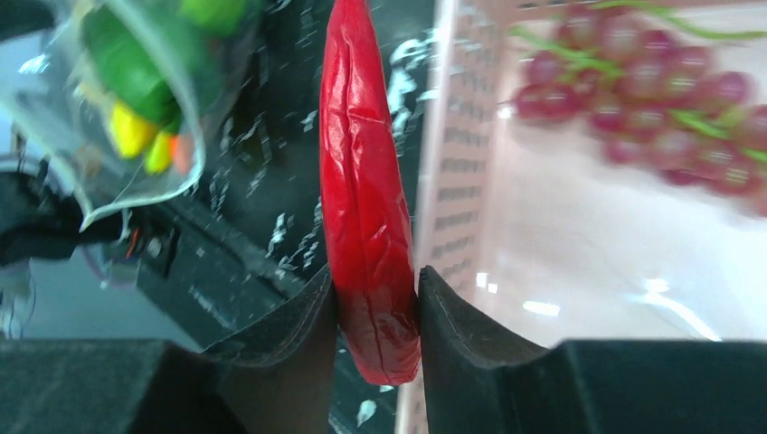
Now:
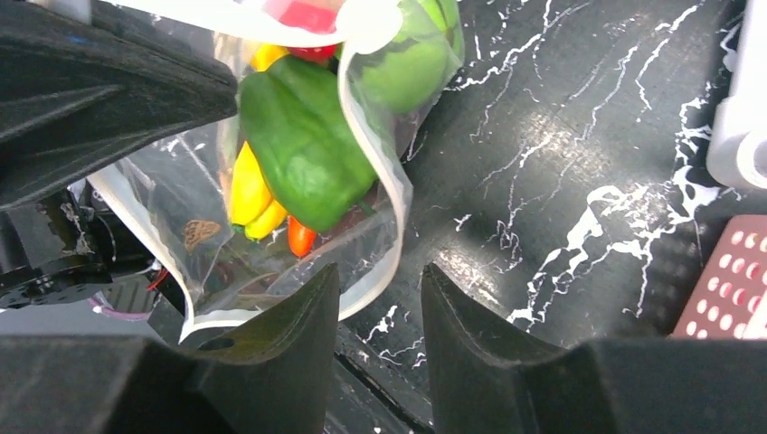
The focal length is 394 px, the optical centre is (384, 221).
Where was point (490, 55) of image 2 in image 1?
out of view
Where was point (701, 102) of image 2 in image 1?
out of view
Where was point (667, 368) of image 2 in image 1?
on the gripper
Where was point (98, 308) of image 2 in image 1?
[104, 284]
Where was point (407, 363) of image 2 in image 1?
[301, 264]
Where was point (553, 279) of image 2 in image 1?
hidden
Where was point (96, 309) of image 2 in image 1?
[103, 285]
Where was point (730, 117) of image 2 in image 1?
out of view
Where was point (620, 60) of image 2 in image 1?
out of view
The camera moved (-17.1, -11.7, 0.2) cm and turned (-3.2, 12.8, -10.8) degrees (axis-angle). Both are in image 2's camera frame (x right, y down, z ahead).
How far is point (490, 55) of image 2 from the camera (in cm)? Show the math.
Match in image 1: out of view, so can't triangulate
Estimated depth ≈ 27.9 cm
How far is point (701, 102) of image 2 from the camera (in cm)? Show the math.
Match in image 1: out of view, so can't triangulate
Estimated depth ≈ 24.2 cm
